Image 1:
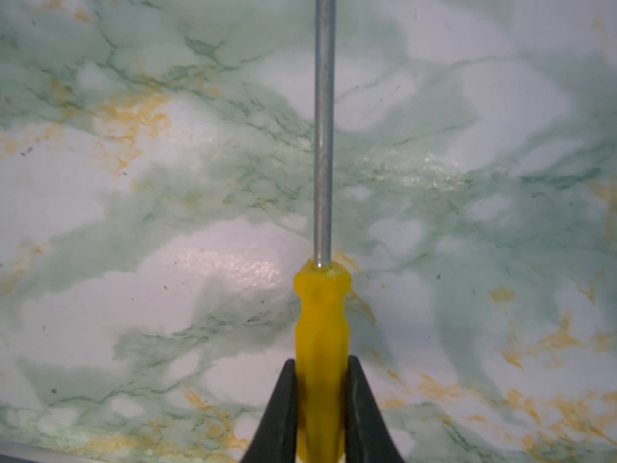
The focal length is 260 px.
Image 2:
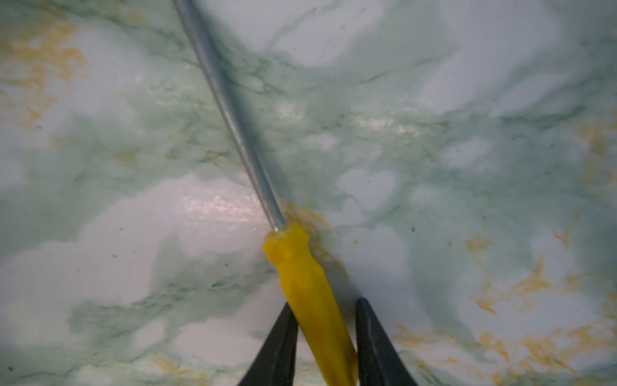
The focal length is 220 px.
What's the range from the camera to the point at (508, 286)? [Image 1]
about 11cm
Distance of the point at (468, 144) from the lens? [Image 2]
about 7cm
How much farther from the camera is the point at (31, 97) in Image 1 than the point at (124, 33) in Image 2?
4cm
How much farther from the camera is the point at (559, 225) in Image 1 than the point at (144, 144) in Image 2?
3cm
